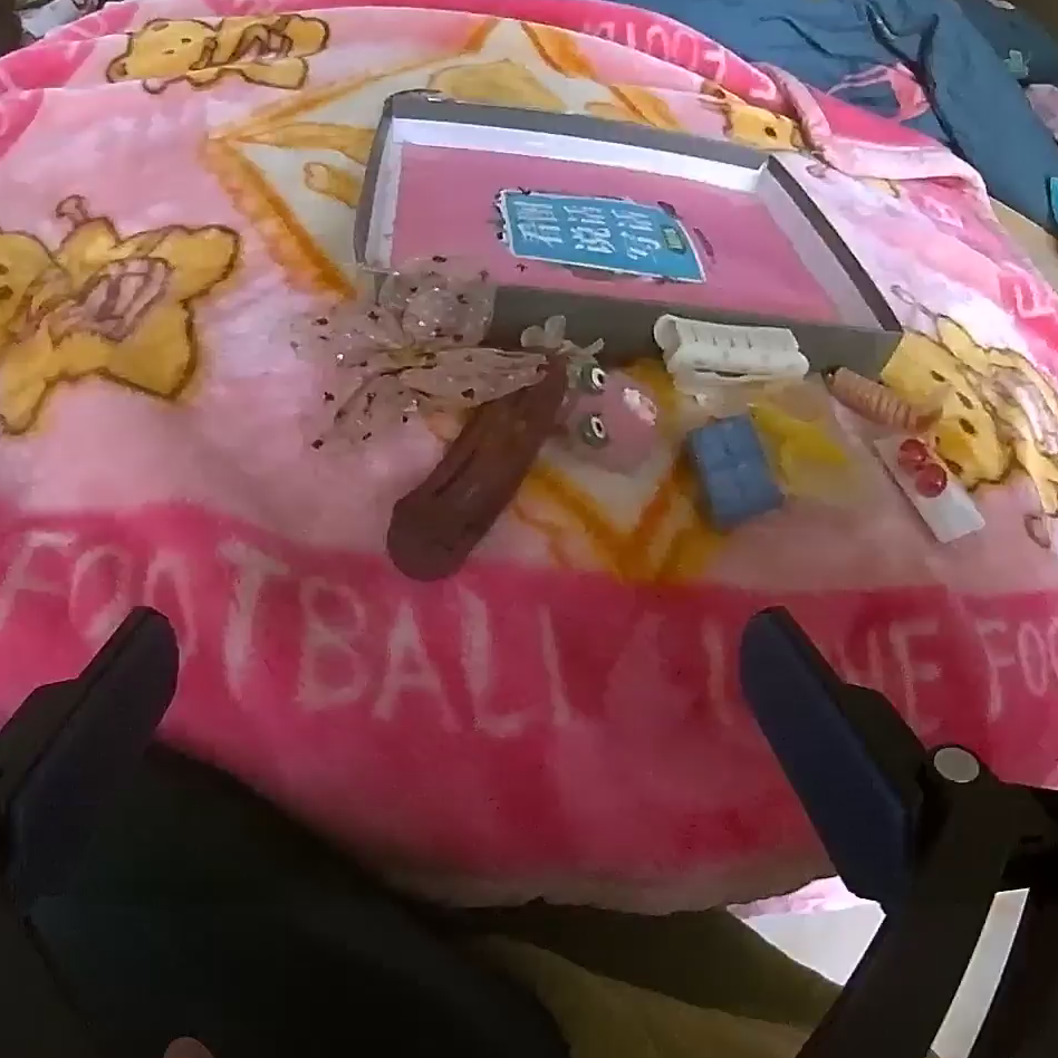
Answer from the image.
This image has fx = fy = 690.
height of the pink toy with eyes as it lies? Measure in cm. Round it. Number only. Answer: 3
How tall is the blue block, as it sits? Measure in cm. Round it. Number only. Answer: 2
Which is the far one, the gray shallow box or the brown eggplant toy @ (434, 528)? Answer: gray shallow box
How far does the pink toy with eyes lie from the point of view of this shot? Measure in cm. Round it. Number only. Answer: 27
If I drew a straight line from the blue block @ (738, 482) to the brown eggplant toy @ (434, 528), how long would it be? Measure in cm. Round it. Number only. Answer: 13
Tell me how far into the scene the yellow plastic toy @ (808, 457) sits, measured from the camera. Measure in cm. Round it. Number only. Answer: 27
